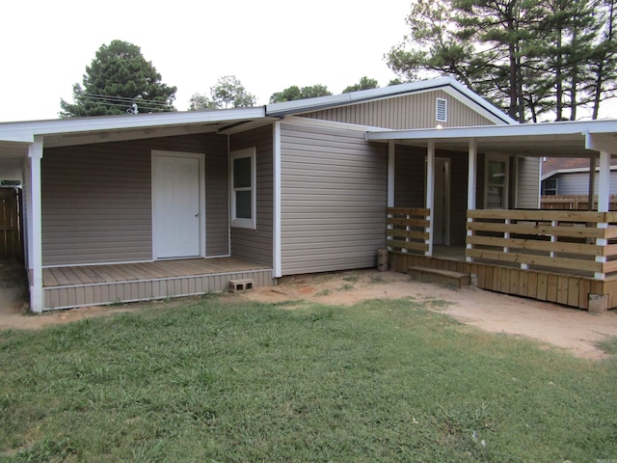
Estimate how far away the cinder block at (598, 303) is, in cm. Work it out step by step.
Opposite edges: (587, 303), (608, 303)
Actual size ≈ 25.0 cm
Apparent size = 608 - 587 = 21 px
Focal length ≈ 450 px
Depth = focal length · actual size / apparent size = 450 · 25.0 / 21 = 535.7 cm
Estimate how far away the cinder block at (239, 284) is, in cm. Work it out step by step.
Opposite edges: (228, 286), (253, 284)
Actual size ≈ 38.2 cm
Apparent size = √((253 - 228)² + (286 - 284)²) = 25 px
Depth = focal length · actual size / apparent size = 450 · 38.2 / 25 = 687.6 cm
